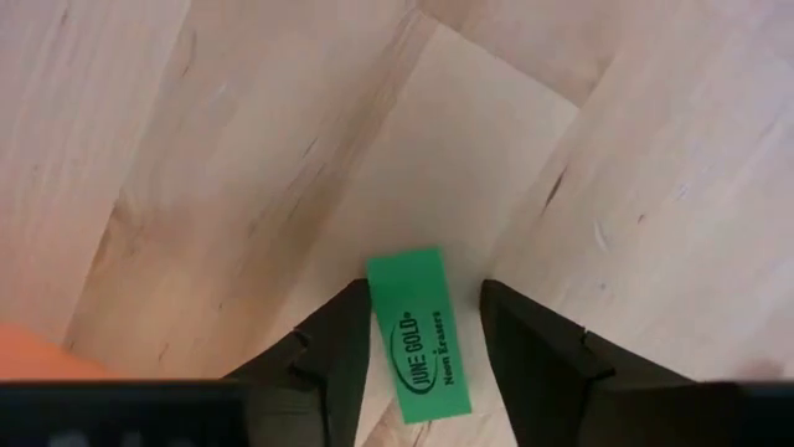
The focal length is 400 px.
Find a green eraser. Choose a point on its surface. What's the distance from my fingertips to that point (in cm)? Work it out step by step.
Where the fingertips would meet: at (433, 294), depth ≈ 10.9 cm
Green eraser: at (419, 332), depth ≈ 9.9 cm
Ahead = object depth - fingertip depth = 9.9 - 10.9 = -1.0 cm
Right of the fingertips ≈ -0.4 cm
Down from the fingertips ≈ 0.8 cm
Total distance = sqrt(ahead^2 + right^2 + down^2) = sqrt((-1.0)^2 + (-0.4)^2 + 0.8^2) = 1.3 cm
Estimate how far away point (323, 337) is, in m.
0.071
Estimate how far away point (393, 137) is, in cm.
8.7
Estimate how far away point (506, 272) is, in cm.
9.7
